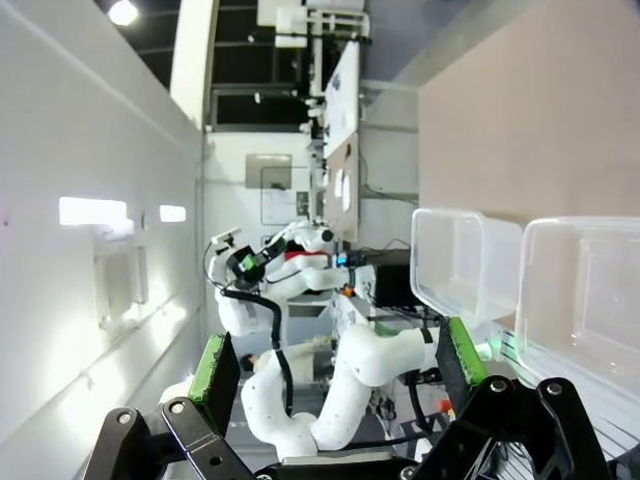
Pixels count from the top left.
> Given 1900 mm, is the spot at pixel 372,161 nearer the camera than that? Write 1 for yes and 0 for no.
0
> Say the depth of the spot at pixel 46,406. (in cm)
Estimated at 148.3 cm.
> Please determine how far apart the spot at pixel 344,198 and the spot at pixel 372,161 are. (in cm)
My estimate is 161.5 cm.
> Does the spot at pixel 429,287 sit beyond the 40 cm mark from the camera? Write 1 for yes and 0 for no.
1
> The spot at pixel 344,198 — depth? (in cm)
Maybe 214.0 cm.
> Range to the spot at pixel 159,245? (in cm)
Close to 353.4 cm.
